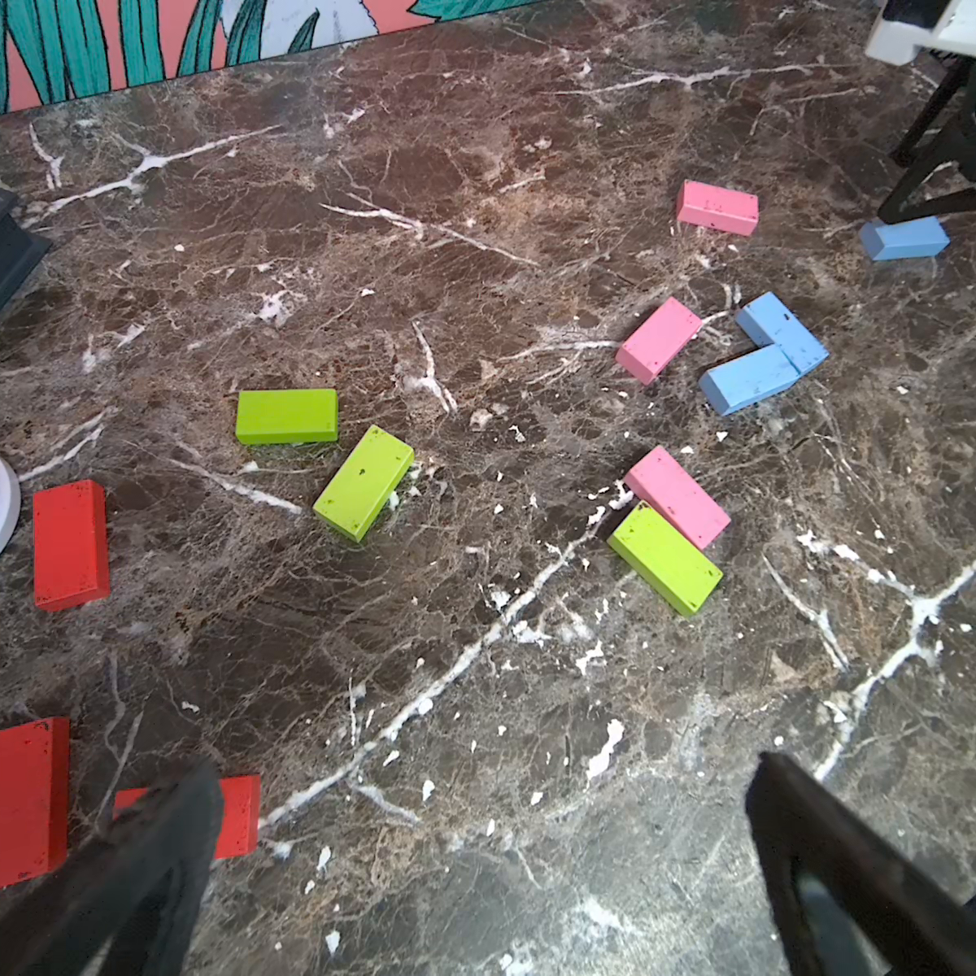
If you were aiming the camera, would you swing it left or right to put the red blocks dead centre? Answer: left
Which half of the picture would contain the red blocks, left or right, after a flip that keeps the left and right edges where they are? Answer: left
